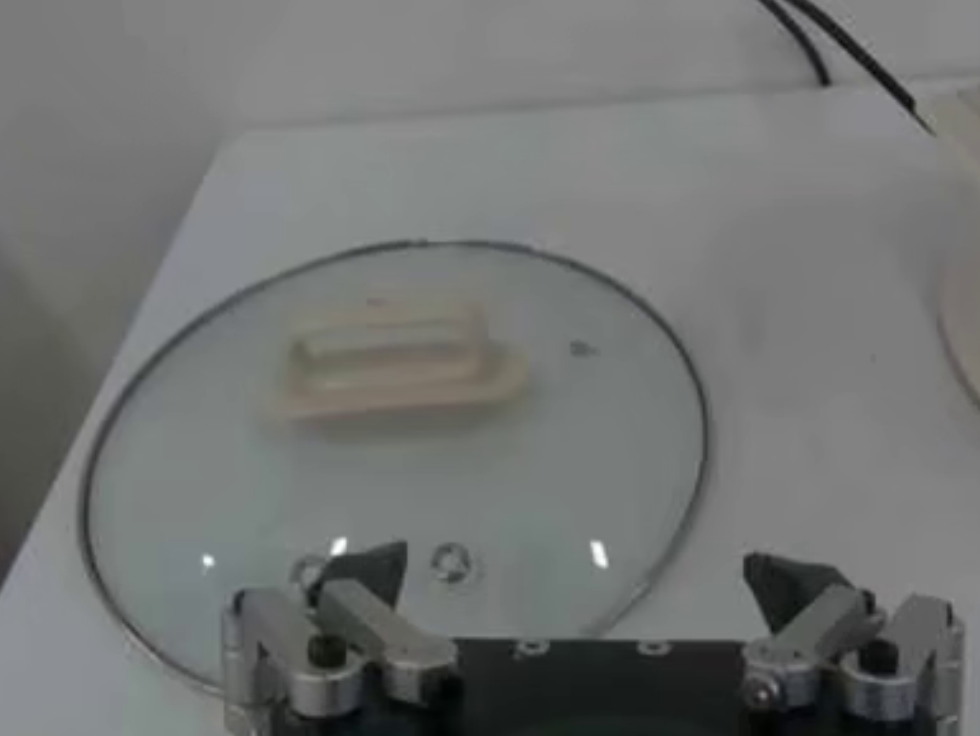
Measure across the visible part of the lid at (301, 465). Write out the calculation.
Physical size ≈ 28.0 cm
Edge pixels: (83, 498), (702, 407)
Apparent size = √((702 − 83)² + (498 − 407)²) = 626 px
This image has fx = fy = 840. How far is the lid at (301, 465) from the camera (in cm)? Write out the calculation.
Depth = focal length × physical size ÷ apparent size = 840 × 28.0 ÷ 626 = 37.6 cm
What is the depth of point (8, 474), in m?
0.834
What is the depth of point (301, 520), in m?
0.349
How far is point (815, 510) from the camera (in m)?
0.353
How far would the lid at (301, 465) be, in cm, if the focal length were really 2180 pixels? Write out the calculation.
Depth = focal length × physical size ÷ apparent size = 2180 × 28.0 ÷ 626 = 97.5 cm
